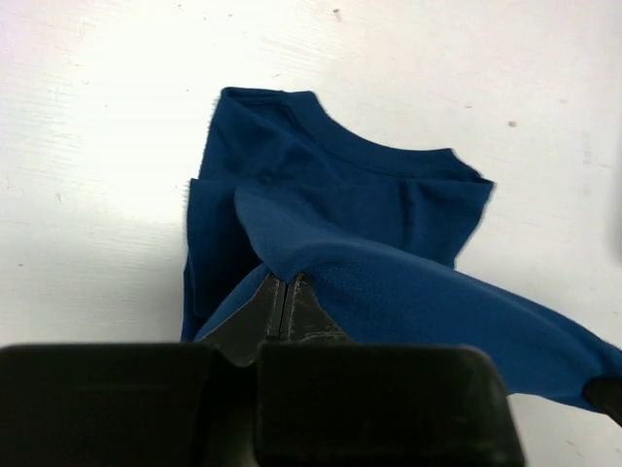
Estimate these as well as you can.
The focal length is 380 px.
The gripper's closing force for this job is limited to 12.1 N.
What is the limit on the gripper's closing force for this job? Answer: The closing force is limited to 12.1 N.
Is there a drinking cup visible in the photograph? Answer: No, there is no drinking cup visible.
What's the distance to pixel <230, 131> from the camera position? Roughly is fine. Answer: Roughly 0.29 metres from the viewpoint.
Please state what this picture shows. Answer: The picture shows a dark gripper holding part of a folded blue garment or cloth above a white, marked surface.
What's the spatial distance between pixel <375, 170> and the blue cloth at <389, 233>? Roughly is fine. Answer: It's about 0.06 metres.
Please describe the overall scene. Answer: A piece of blue fabric lies partly folded on a pale surface that bears small dark specks and marks. Black gripper jaws at the bottom of the view meet the fabric, and a raised section of it extends toward the right edge, where another dark object touches it.
